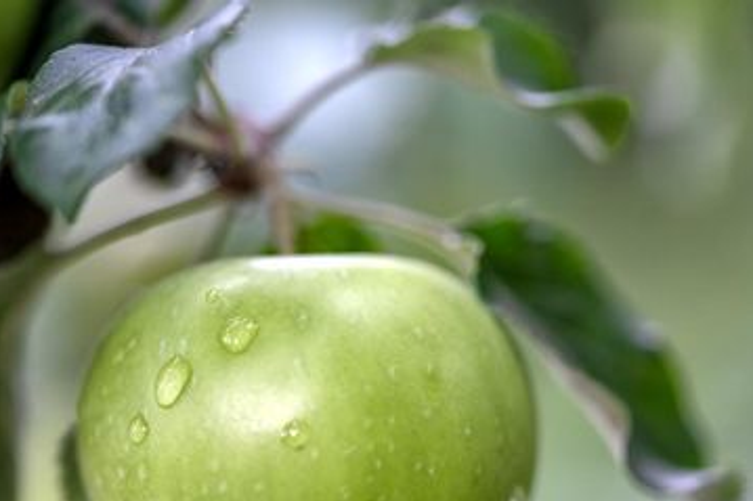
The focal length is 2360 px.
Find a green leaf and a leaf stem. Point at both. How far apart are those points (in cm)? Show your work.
Green leaf: pixel (605, 361), depth ≈ 38.5 cm
Leaf stem: pixel (403, 225), depth ≈ 37.4 cm
Difference across the image ≈ 4.0 cm
Depth difference = 38.5 - 37.4 = 1.1 cm
Total distance = sqrt(difference across the image^2 + depth difference^2) = sqrt(4.0^2 + 1.1^2) = 4.1 cm
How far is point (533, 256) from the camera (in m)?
0.386
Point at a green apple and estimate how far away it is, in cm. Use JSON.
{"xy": [309, 445], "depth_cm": 31.7}
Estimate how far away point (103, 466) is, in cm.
33.1
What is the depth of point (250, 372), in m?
0.319
